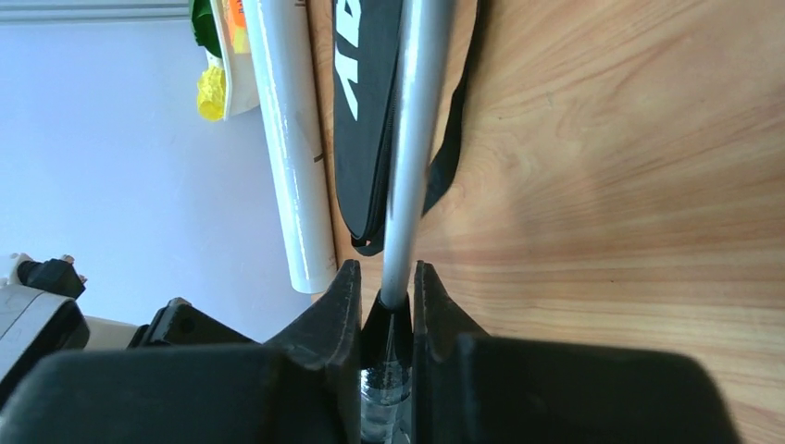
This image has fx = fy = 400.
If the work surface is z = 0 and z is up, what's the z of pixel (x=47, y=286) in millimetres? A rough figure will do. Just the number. 201
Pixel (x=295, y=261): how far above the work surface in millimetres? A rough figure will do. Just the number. 59
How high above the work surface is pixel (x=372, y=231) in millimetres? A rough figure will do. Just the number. 25
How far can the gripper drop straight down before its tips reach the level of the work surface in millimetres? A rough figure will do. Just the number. 86
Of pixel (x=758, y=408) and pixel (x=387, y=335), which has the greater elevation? pixel (x=387, y=335)
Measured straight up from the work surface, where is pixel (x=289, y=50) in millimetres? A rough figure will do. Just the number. 30
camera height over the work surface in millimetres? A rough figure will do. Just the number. 132
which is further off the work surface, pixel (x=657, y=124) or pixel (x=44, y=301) pixel (x=44, y=301)
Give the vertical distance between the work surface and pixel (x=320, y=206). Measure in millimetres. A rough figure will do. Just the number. 18
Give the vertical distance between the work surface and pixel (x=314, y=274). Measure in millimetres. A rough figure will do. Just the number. 40
